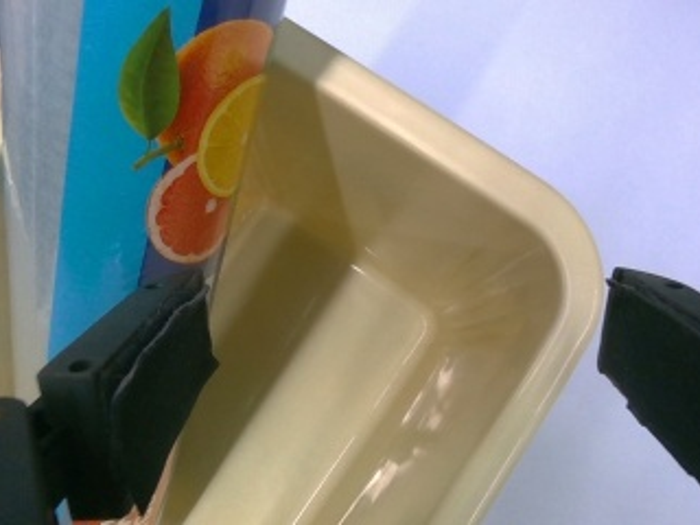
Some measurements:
> camera to the package at column 110, row 165 distance pls
(Unit: millimeters) A rough figure will do. Don't use digits.
one hundred four millimetres
> How far away does the surface at column 646, row 491 sit from the point where this was shot? (Unit: millimeters) A rough figure will do. Don't use digits.
two hundred fifty-nine millimetres
> Please tell me the depth of the surface at column 604, row 250 as seen from the camera. (Unit: millimeters) A rough figure will do. Don't use digits.
two hundred eighty-five millimetres
> Tell me the distance from the camera to the surface at column 620, row 38. (Unit: millimeters) A rough figure will do. Don't use digits.
three hundred fourteen millimetres
> Which is at less depth: the surface at column 110, row 47 or the surface at column 497, row 257?
the surface at column 110, row 47
> Check whether the distance from the camera to the surface at column 663, row 114 exceeds 600 millimetres.
no
> distance camera the surface at column 436, row 141
(Unit: millimeters) A rough figure will do. Don't use digits.
one hundred thirty-two millimetres
> How much distance lies between the surface at column 497, row 257 and the package at column 110, row 165, point to point? (Unit: millimeters) A rough figure will do. Don't use digits.
one hundred fourteen millimetres
